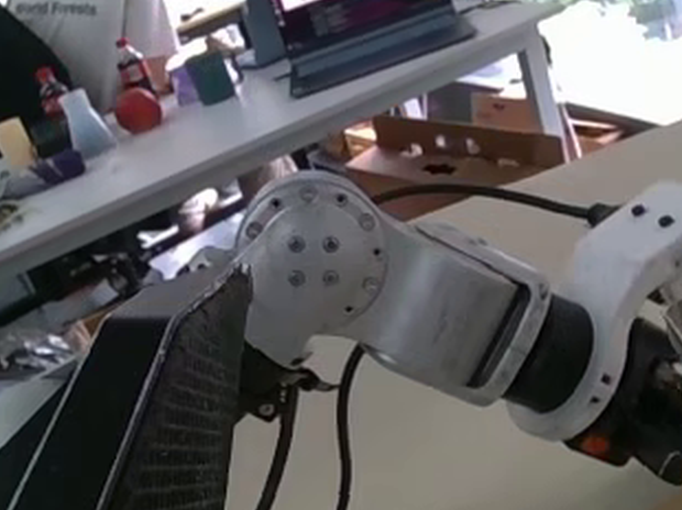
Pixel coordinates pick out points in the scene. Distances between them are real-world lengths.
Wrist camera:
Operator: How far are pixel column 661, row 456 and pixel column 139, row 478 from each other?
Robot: 31.5 centimetres
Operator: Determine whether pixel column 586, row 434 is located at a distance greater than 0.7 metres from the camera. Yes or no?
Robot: no
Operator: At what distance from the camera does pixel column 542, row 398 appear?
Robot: 32.7 centimetres
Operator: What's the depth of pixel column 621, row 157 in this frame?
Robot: 73.7 centimetres
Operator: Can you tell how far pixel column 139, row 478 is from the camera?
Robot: 6.5 centimetres
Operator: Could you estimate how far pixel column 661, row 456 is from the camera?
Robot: 33.9 centimetres
